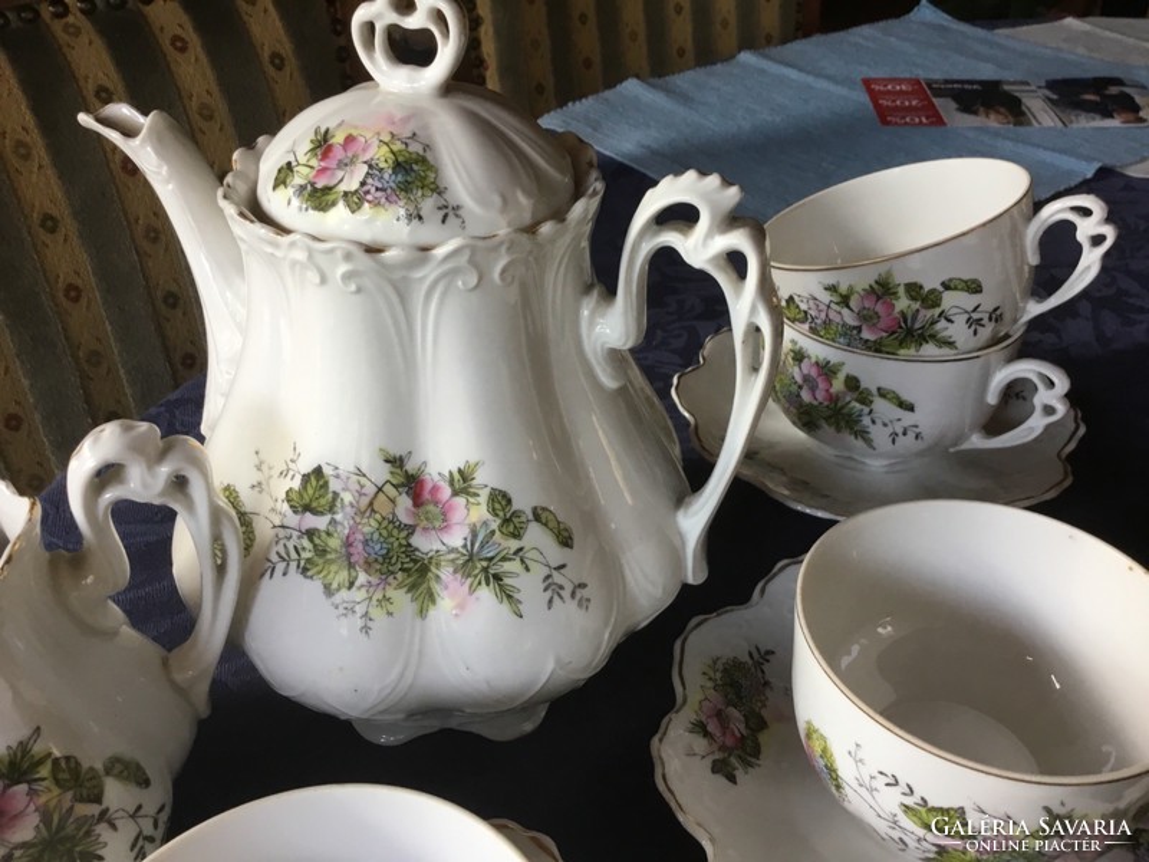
As the crow flies, the white teacup at (927, 256) to the white saucer at (859, 480) is 3.4 inches.
From the lens, the white teacup at (927, 256) is about 21.4 inches away.
Physically, out of the white teacup at (927, 256) and the white saucer at (859, 480), the larger is the white saucer.
